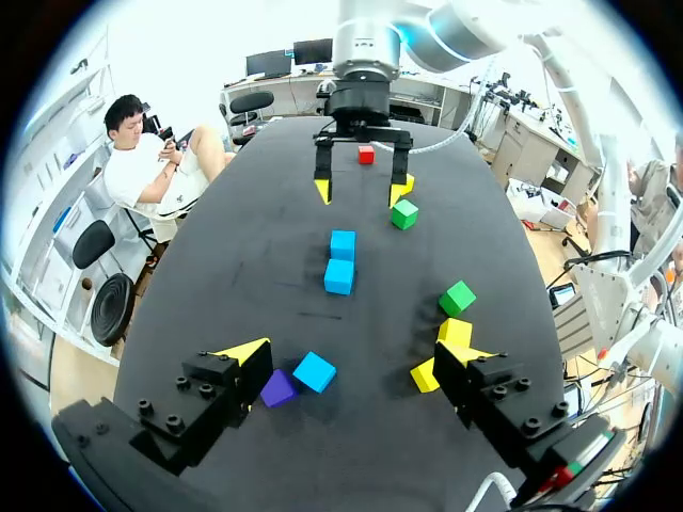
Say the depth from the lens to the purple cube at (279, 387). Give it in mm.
It's about 181mm away.
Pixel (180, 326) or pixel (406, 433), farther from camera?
Farther: pixel (180, 326)
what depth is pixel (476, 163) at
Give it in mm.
Around 497mm.
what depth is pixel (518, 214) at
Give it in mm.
Approximately 1493mm.
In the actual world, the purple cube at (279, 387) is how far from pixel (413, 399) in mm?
I get 139mm.
